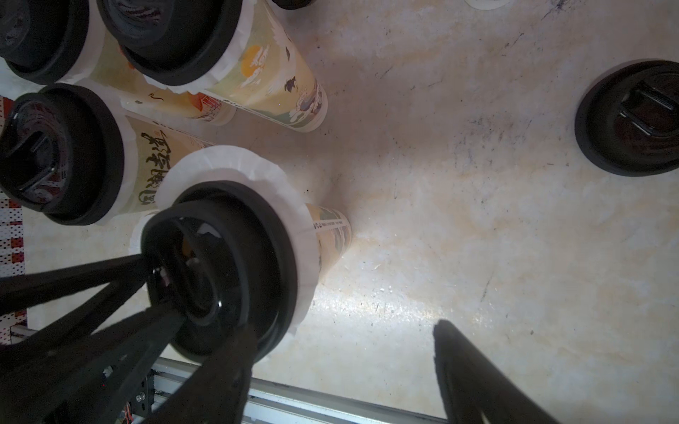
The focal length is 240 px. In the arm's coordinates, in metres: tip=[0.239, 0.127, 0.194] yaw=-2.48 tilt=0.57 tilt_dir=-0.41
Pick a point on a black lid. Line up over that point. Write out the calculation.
Black lid: pixel (62, 158)
Going straight down, the gripper lands at: (391, 260)
Offset right in the picture ≈ -0.187 m
Offset up in the picture ≈ 0.081 m
Picture right, in the arm's axes = (cos(yaw), sin(yaw)) = (cos(-2.48), sin(-2.48)) = (-0.789, -0.614)
Picture up, in the arm's axes = (-sin(yaw), cos(yaw)) = (0.614, -0.789)
Move = offset right × picture right + offset up × picture up = -0.187 × (-0.789, -0.614) + 0.081 × (0.614, -0.789) = (0.197, 0.051) m
Target = tip + move = (0.239, 0.127) + (0.197, 0.051) = (0.436, 0.178) m
Distance to move = √(0.197² + 0.051²) = 0.203 m
Lined up to begin with (within 0.02 m)? 0.203 ≥ 0.02, so no
